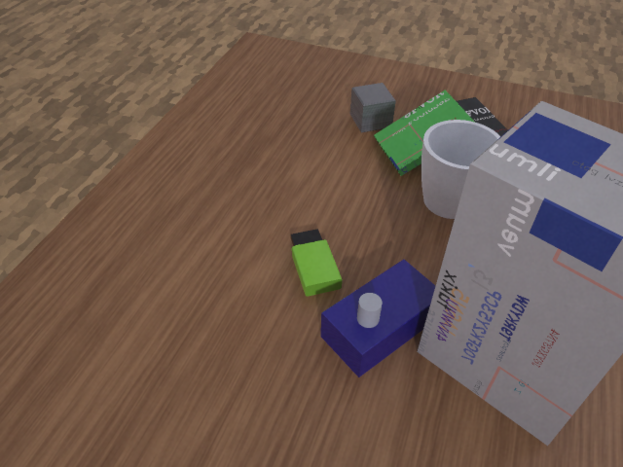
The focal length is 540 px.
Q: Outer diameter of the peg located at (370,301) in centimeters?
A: 1.3
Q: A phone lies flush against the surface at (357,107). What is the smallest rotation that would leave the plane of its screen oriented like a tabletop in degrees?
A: 89
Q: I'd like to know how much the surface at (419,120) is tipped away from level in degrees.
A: 28
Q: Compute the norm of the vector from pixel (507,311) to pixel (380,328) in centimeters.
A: 8.0
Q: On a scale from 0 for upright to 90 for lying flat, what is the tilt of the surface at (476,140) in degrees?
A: 5
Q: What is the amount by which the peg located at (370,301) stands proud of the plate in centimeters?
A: 1.6
